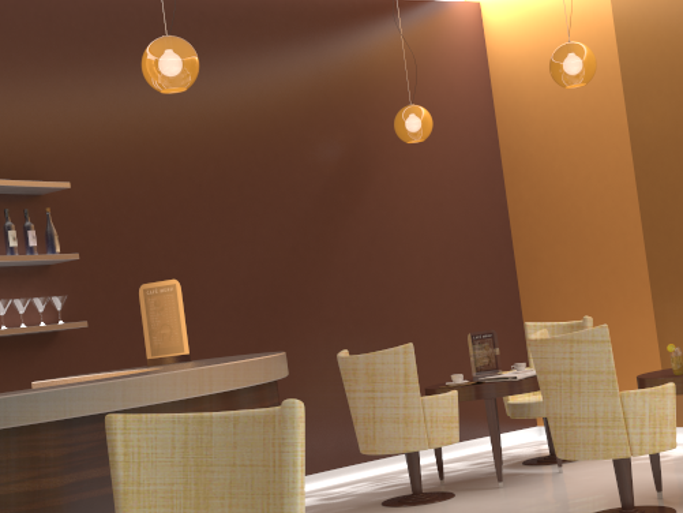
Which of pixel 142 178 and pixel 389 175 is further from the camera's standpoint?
pixel 389 175

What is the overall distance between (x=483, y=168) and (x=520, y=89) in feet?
2.39

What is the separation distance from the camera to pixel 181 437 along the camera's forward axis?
340 cm

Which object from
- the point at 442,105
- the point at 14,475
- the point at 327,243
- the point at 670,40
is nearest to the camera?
the point at 14,475

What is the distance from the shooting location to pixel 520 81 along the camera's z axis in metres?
10.2

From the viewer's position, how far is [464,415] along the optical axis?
32.6 feet

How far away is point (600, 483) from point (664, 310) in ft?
6.61

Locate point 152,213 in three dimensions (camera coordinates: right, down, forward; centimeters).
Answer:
(-131, -29, 834)

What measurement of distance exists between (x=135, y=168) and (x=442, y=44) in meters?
3.24

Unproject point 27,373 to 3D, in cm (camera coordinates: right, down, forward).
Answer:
(-191, 71, 733)

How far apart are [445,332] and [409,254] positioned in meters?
0.71

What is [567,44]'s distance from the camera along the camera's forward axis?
7.71m

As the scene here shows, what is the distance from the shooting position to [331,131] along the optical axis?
31.3ft

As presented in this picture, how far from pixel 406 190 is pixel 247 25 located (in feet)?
6.15

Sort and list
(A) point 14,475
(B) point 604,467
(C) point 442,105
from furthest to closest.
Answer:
(C) point 442,105 → (B) point 604,467 → (A) point 14,475

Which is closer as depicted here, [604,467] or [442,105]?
[604,467]

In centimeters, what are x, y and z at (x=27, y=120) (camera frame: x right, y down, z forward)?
(-197, -85, 763)

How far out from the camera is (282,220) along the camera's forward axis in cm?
914

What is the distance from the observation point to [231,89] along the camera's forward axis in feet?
29.5

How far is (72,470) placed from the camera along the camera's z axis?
12.8ft

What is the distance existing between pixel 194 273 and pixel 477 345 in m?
2.05

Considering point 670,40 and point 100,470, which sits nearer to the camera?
point 100,470

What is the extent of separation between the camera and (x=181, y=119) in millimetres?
8644
